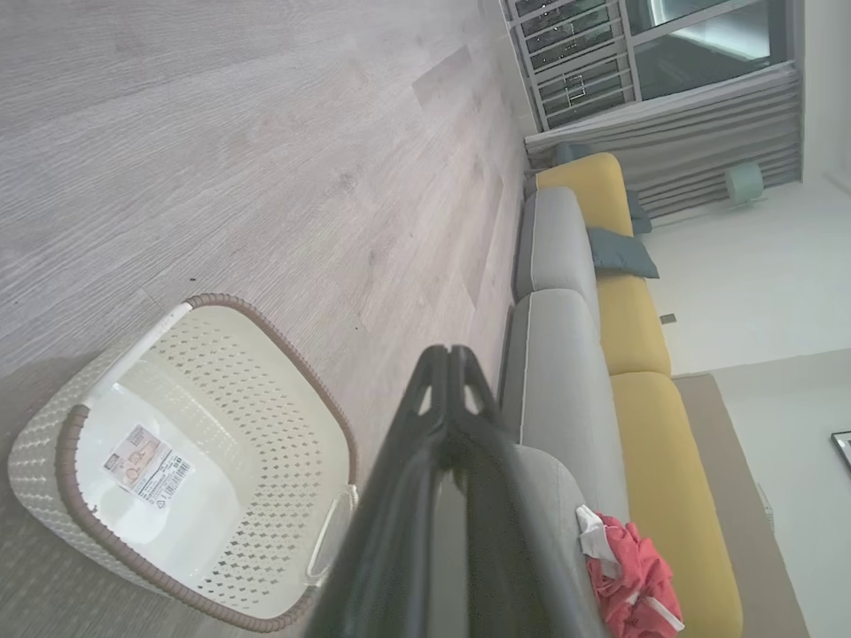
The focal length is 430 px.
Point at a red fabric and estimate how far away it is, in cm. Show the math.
Position in the image: (653, 579)
Endpoints: (593, 587), (668, 566)
Apparent span = √((668 - 593)² + (587 - 566)²) = 78 px
Physical span ≈ 11.8 cm
Distance = focal length × physical span / apparent span = 430 × 11.8 / 78 = 65.1 cm
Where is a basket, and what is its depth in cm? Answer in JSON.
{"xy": [184, 453], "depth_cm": 48.8}
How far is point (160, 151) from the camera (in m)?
0.555
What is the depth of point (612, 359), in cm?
230.8
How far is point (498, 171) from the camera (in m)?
2.511
